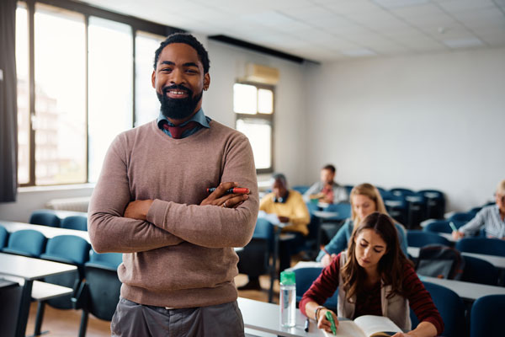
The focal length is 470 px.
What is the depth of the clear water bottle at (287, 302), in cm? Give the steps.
Edge pixels: (288, 270), (287, 327)
Physical size ≈ 25.2 cm
Size in pixels = sqrt((288 - 287)^2 + (327 - 270)^2) = 57 px
Distance = focal length * physical size / size in pixels = 470 * 25.2 / 57 = 207.8 cm
